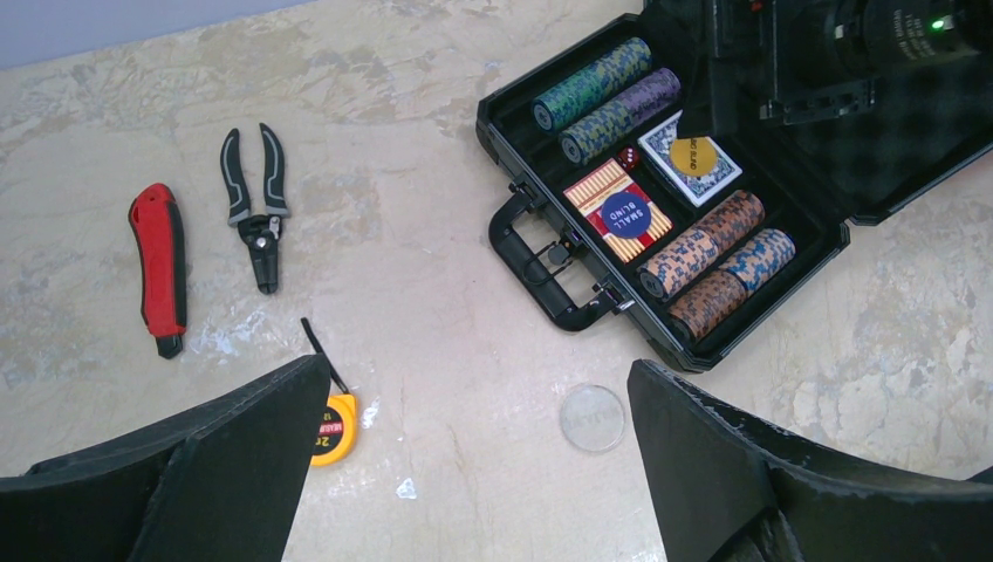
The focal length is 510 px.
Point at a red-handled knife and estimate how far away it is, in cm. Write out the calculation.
Location: (158, 264)
Edges: (151, 186), (175, 356)
Apparent size = sqrt((175 - 151)^2 + (356 - 186)^2) = 172 px
True size ≈ 16.0 cm
Distance = focal length * true size / apparent size = 510 * 16.0 / 172 = 47.4 cm
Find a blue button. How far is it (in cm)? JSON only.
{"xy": [617, 211], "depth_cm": 48.1}
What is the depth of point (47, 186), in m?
0.477
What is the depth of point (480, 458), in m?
0.439
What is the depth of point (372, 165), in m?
0.510
